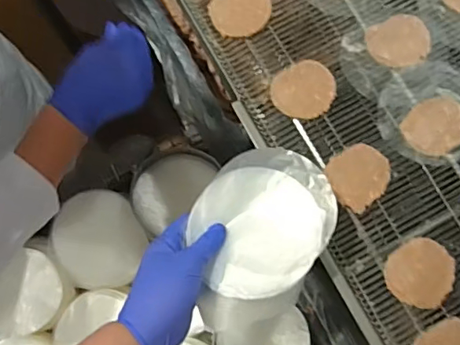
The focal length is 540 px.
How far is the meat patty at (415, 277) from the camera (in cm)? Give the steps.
Endpoints: (383, 271), (455, 271)
True size ≈ 7.7 cm
Apparent size = 455 − 383 = 72 px
Distance = focal length × true size ÷ apparent size = 540 × 7.7 ÷ 72 = 57.8 cm
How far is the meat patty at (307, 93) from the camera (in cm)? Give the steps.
Endpoints: (269, 90), (336, 90)
True size ≈ 7.7 cm
Apparent size = 336 − 269 = 67 px
Distance = focal length × true size ÷ apparent size = 540 × 7.7 ÷ 67 = 62.1 cm
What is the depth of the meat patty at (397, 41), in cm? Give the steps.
Endpoints: (365, 41), (431, 41)
True size ≈ 7.7 cm
Apparent size = 431 − 365 = 66 px
Distance = focal length × true size ÷ apparent size = 540 × 7.7 ÷ 66 = 63.0 cm
